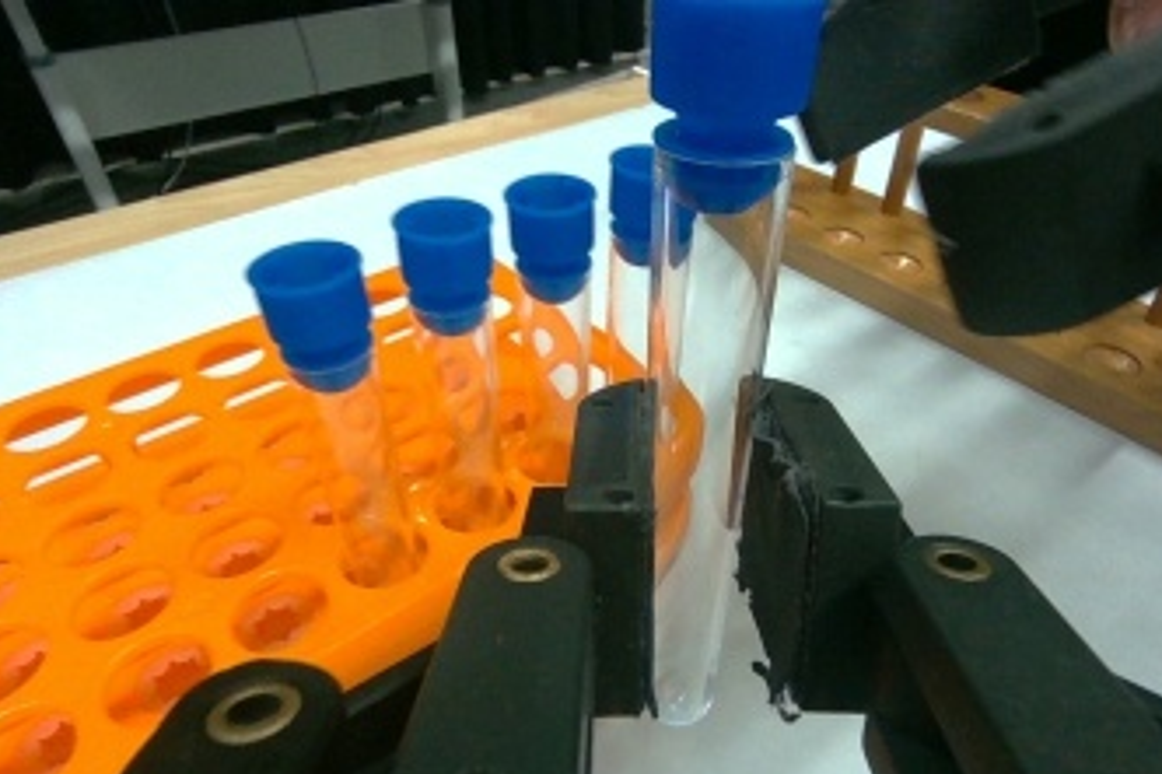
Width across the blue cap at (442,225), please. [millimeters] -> 14
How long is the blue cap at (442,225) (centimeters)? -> 2.3
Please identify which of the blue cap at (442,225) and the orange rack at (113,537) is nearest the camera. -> blue cap
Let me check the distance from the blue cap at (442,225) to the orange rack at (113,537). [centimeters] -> 10.6
